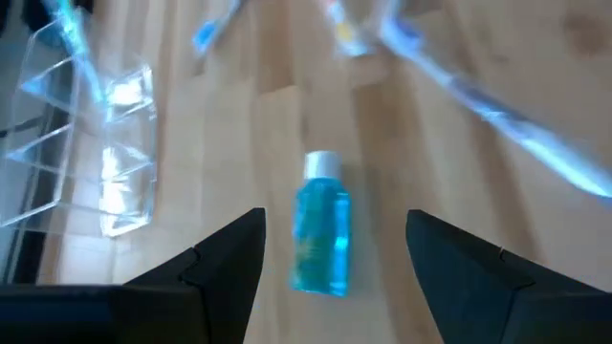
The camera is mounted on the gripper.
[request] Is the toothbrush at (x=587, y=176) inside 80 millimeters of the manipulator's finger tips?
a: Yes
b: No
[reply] b
